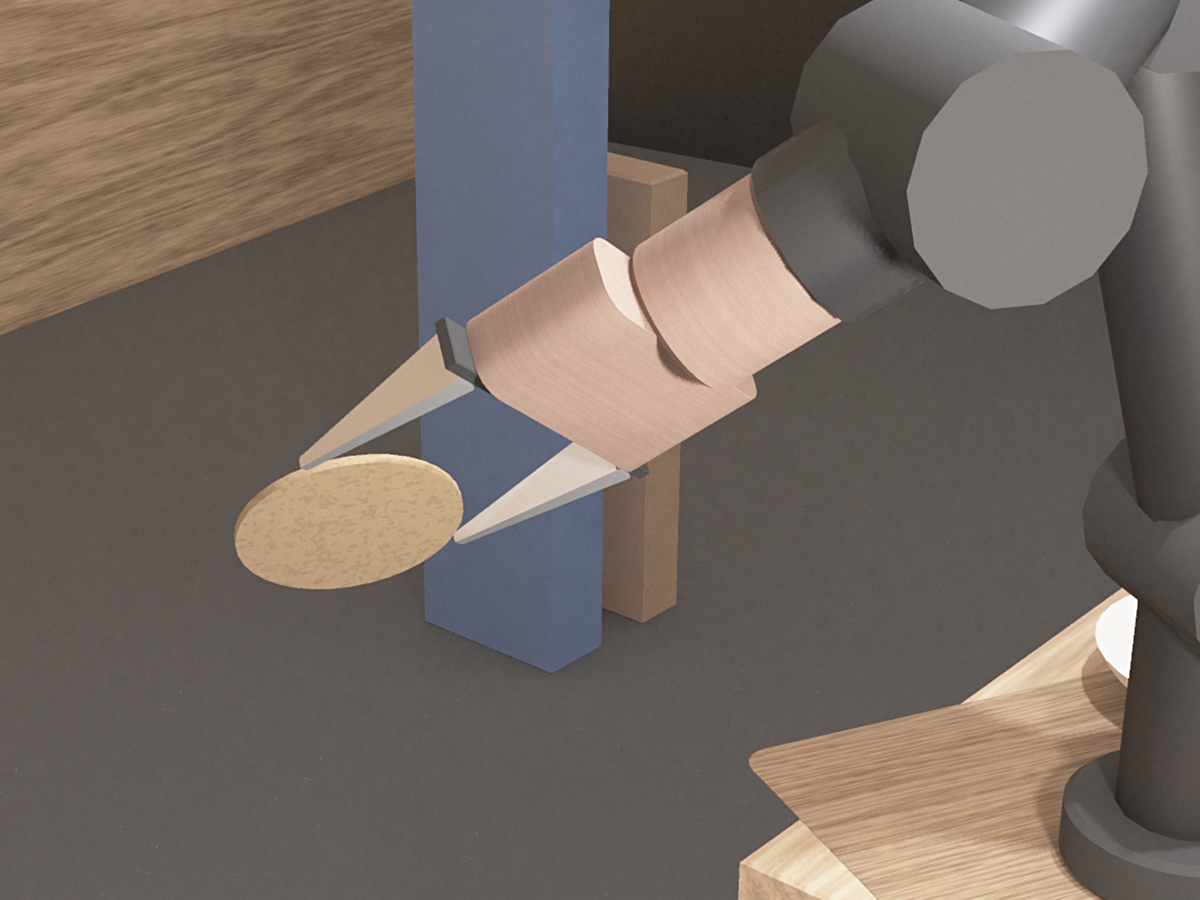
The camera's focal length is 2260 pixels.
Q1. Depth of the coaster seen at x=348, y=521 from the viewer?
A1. around 0.95 metres

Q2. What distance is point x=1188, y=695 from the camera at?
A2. around 1.10 metres

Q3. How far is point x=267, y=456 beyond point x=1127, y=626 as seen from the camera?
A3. around 2.11 metres

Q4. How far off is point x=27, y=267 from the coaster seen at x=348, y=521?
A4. around 3.17 metres

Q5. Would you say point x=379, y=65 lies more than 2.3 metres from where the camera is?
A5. yep

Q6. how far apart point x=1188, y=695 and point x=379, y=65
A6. around 3.78 metres

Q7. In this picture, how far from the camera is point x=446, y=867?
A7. around 2.44 metres

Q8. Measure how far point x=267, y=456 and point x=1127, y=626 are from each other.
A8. around 2.27 metres

